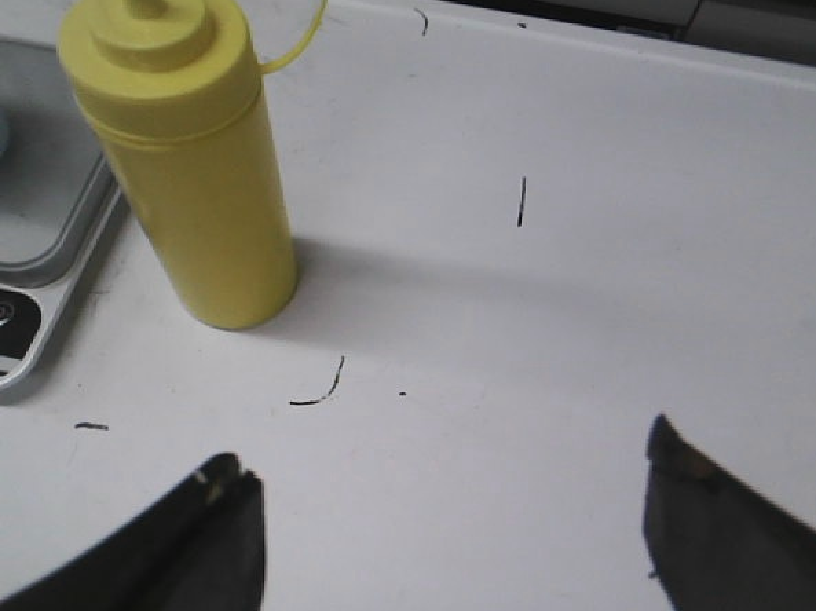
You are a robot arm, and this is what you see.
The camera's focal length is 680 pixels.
> Relative to the gripper, how far over to the left or right is the bottle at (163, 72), in m? Reply in plain English.
0.090 meters to the left, more or less.
> Distance the end effector must still advance to draw even with the bottle, in m? Reply in plain English.
The bottle is 0.130 meters ahead.
> How should the TCP move vertically in its camera image, up or down, to point straight at the bottle? Reply in plain English.
Move up in the image.
